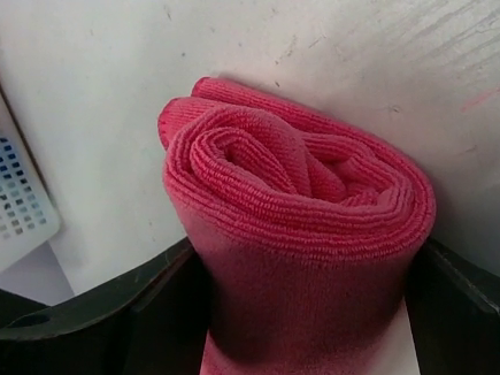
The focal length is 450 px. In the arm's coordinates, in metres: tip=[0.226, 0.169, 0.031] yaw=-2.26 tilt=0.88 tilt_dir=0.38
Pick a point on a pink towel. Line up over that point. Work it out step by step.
Pink towel: pixel (306, 216)
Where the gripper would land: (357, 212)
Gap right in the picture: about 0.023 m, ignoring height (the point only appears left of the landing spot because of the viewpoint)
Gap up in the picture: about 0.029 m
Picture right, in the arm's axes = (cos(yaw), sin(yaw)) = (cos(-2.26), sin(-2.26)) = (-0.636, -0.772)
Picture up, in the arm's axes = (-sin(yaw), cos(yaw)) = (0.772, -0.636)
Move = gap right * picture right + gap up * picture up = 0.023 * (-0.636, -0.772) + 0.029 * (0.772, -0.636) = (0.008, -0.036) m
Goal = tip + move = (0.226, 0.169) + (0.008, -0.036) = (0.234, 0.133) m
Length of the move = sqrt(0.008^2 + (-0.036)^2) = 0.037 m
Lined up to begin with (within 0.02 m)? 0.037 >= 0.02, so no
